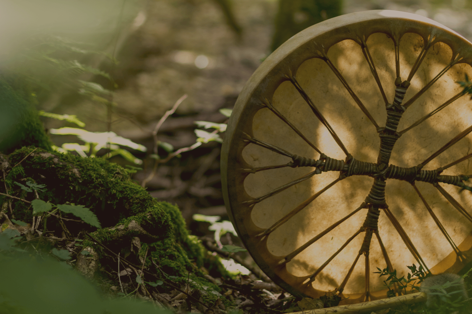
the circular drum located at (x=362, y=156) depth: 56.3 centimetres
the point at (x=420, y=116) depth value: 57.4 centimetres
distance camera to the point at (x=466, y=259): 59.7 centimetres
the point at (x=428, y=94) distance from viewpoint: 57.2 centimetres
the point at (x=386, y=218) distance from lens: 58.5 centimetres
